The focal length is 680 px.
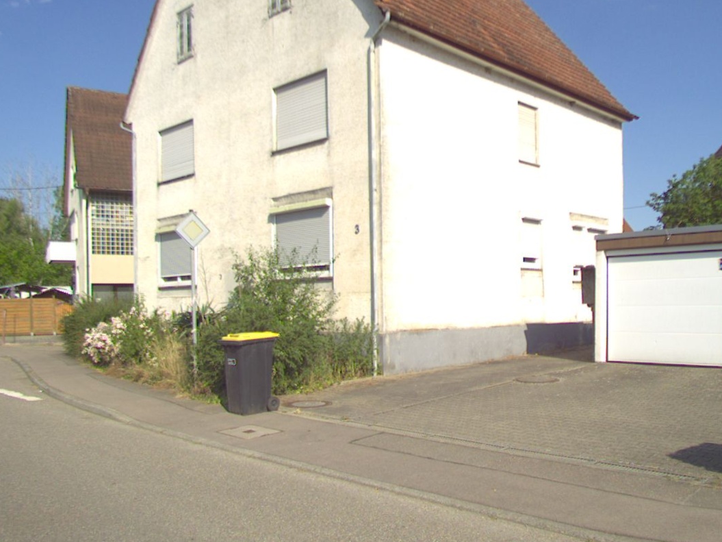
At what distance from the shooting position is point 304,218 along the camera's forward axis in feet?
47.5

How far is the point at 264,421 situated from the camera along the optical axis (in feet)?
30.1

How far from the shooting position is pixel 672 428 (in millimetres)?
7467

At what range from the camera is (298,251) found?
14664 mm

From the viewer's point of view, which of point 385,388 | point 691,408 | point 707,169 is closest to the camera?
point 691,408

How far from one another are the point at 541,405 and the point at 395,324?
160 inches

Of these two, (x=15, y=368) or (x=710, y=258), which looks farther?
(x=15, y=368)

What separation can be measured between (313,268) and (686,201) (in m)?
61.6

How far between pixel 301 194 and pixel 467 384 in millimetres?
5444

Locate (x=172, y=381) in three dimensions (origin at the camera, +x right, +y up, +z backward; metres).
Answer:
(-3.26, -1.88, -12.14)

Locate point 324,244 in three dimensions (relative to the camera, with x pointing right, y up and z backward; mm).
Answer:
(-723, 509, -14052)

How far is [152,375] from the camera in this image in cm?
1344

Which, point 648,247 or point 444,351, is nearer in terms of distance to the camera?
point 648,247

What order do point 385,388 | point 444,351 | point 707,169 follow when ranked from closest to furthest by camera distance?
point 385,388 < point 444,351 < point 707,169

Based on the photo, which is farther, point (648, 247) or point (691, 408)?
point (648, 247)

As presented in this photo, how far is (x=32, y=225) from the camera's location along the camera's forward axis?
273 feet

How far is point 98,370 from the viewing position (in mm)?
16444

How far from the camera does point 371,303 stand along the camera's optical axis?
12.9 m

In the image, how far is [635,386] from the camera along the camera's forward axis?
10609 mm

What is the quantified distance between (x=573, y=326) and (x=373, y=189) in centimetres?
764

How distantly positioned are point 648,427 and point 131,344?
993 cm

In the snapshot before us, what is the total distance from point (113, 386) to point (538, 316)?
9614 millimetres

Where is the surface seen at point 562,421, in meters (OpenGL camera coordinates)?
(2.48, -1.80, -8.16)
